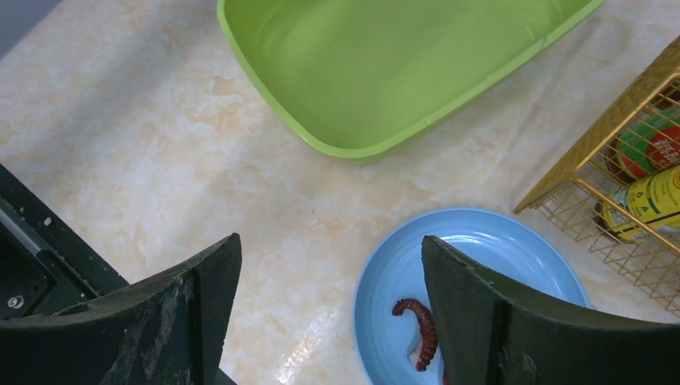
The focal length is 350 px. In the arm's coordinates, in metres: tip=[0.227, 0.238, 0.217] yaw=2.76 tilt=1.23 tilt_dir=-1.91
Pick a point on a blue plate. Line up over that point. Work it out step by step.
Blue plate: at (503, 245)
Going straight down, the gripper lands at: (359, 285)
Error right in the picture: about 0.137 m
Error up in the picture: about 0.035 m
Picture right, in the arm's axes = (cos(yaw), sin(yaw)) = (cos(2.76), sin(2.76)) = (-0.928, 0.372)
Picture up, in the arm's axes = (-sin(yaw), cos(yaw)) = (-0.372, -0.928)
Move = error right * picture right + error up * picture up = 0.137 * (-0.928, 0.372) + 0.035 * (-0.372, -0.928) = (-0.140, 0.018) m
Target = tip + move = (0.227, 0.238) + (-0.140, 0.018) = (0.087, 0.256) m
Length of the move = sqrt((-0.140)^2 + 0.018^2) = 0.141 m
Lined up before the move (within 0.02 m)? 0.141 >= 0.02, so no
